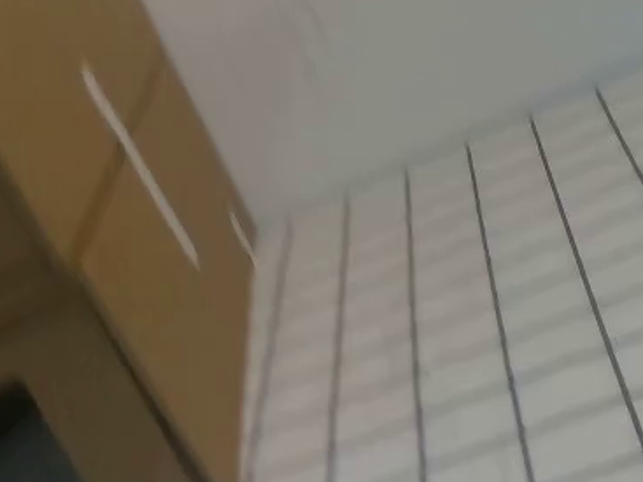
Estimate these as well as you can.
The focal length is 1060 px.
**Say how far the surface at (109, 158) is from the surface at (468, 198).
a: 14 inches b: 10 inches**
b: 10 inches

**Say how far the surface at (484, 246) is from the surface at (302, 276).
a: 5 inches b: 11 inches c: 3 inches d: 1 inch**
a: 5 inches

**Say how far the surface at (501, 235) is from the surface at (549, 169).
a: 3 inches b: 6 inches**
a: 3 inches

**Check whether the surface at (468, 198) lies at a greater depth than the surface at (109, 158).
a: Yes b: No**
a: Yes

**From the camera, how far is the surface at (549, 169)?
a: 26 inches b: 12 inches**
a: 26 inches

